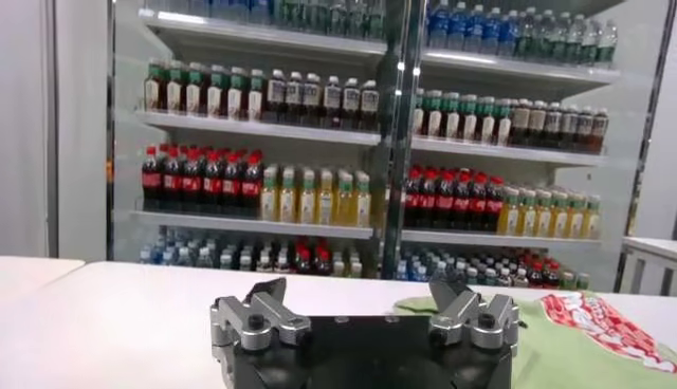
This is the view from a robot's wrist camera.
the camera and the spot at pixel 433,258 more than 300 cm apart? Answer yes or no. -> No.
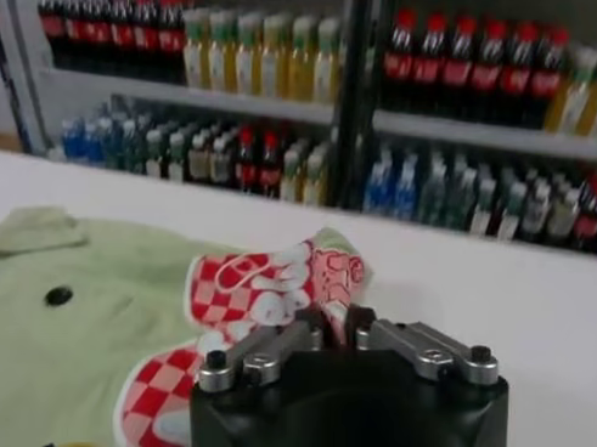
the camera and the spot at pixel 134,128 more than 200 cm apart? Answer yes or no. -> No.
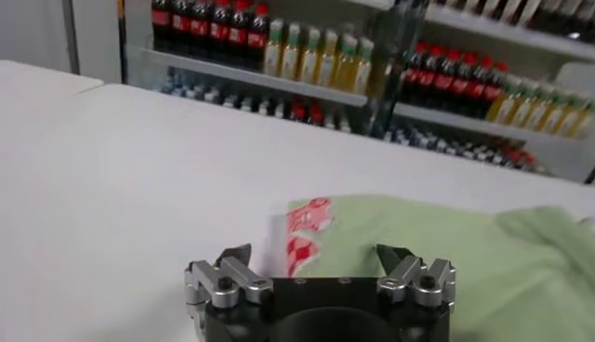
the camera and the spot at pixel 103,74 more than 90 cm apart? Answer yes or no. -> Yes.
